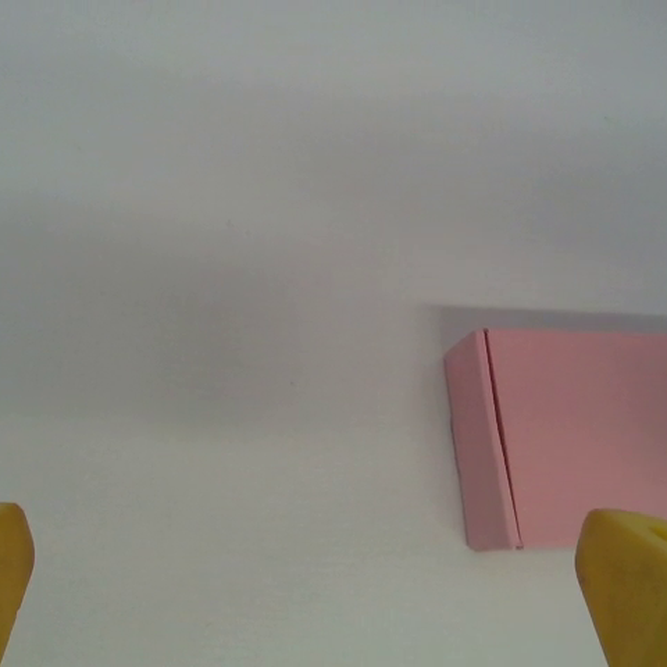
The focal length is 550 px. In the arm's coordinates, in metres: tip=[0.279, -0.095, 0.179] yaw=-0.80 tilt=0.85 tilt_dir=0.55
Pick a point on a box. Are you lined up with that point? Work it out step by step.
Box: at (574, 423)
Spot straight below the gripper: (226, 538)
Error right in the image ≈ 0.150 m
Error up in the image ≈ 0.050 m
Image right, in the arm's axes = (cos(yaw), sin(yaw)) = (cos(-0.80), sin(-0.80)) = (0.697, -0.717)
Image up, in the arm's axes = (-sin(yaw), cos(yaw)) = (0.717, 0.697)
Move = error right * image right + error up * image up = 0.150 * (0.697, -0.717) + 0.050 * (0.717, 0.697) = (0.140, -0.073) m
New position = tip + move = (0.279, -0.095) + (0.140, -0.073) = (0.419, -0.168) m
Length of the move = sqrt(0.140^2 + (-0.073)^2) = 0.158 m
Lined up (within 0.02 m)? 0.158 >= 0.02, so no
